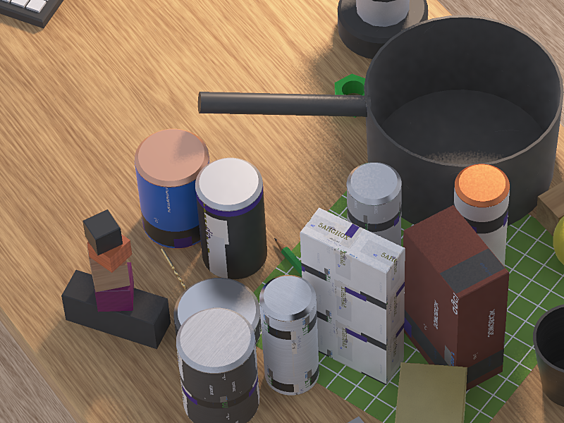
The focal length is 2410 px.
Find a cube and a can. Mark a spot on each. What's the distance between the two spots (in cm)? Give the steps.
Cube: pixel (102, 232), depth ≈ 225.9 cm
Can: pixel (218, 367), depth ≈ 222.4 cm
Gap in the image plane ≈ 16.6 cm
Depth gap = 225.9 − 222.4 = 3.5 cm
Distance = √(gap in the image plane² + depth gap²) = √(16.6² + 3.5²) = 17.0 cm
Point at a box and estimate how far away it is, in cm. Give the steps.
Pixel: (455, 296)
Edges: (456, 208), (457, 366)
Size in the image = √((457 − 456)² + (366 − 208)²) = 158 px
True size ≈ 15.1 cm
Distance = focal length × true size ÷ size in the image = 2410 × 15.1 ÷ 158 = 230.3 cm
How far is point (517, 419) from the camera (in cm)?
230.8
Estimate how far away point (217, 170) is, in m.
2.35
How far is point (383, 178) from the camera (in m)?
2.32
